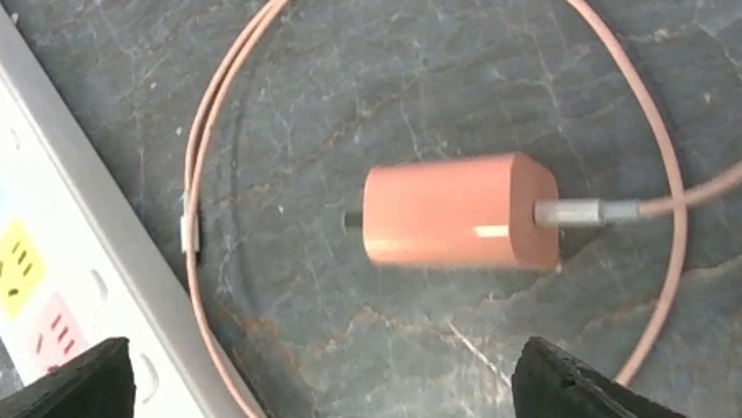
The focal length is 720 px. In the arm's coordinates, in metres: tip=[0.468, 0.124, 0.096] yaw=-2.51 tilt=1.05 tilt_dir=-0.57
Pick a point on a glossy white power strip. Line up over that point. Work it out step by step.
Glossy white power strip: pixel (68, 269)
Spot straight below the gripper: (475, 339)
Gap right in the picture: about -0.158 m
Gap up in the picture: about 0.025 m
Picture right, in the arm's axes = (cos(yaw), sin(yaw)) = (cos(-2.51), sin(-2.51)) = (-0.807, -0.590)
Picture up, in the arm's axes = (-sin(yaw), cos(yaw)) = (0.590, -0.807)
Move = gap right * picture right + gap up * picture up = -0.158 * (-0.807, -0.590) + 0.025 * (0.590, -0.807) = (0.142, 0.073) m
Goal = tip + move = (0.468, 0.124) + (0.142, 0.073) = (0.610, 0.197) m
Length of the move = sqrt(0.142^2 + 0.073^2) = 0.160 m
Lined up before the move (within 0.02 m)? 0.160 >= 0.02, so no
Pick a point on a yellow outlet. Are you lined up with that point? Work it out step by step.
Yellow outlet: pixel (15, 261)
Spot straight below the gripper: (475, 339)
Gap right in the picture: about -0.194 m
Gap up in the picture: about 0.030 m
Picture right, in the arm's axes = (cos(yaw), sin(yaw)) = (cos(-2.51), sin(-2.51)) = (-0.807, -0.590)
Picture up, in the arm's axes = (-sin(yaw), cos(yaw)) = (0.590, -0.807)
Move = gap right * picture right + gap up * picture up = -0.194 * (-0.807, -0.590) + 0.030 * (0.590, -0.807) = (0.174, 0.090) m
Goal = tip + move = (0.468, 0.124) + (0.174, 0.090) = (0.642, 0.214) m
Length of the move = sqrt(0.174^2 + 0.090^2) = 0.196 m
Lined up (within 0.02 m)? 0.196 >= 0.02, so no
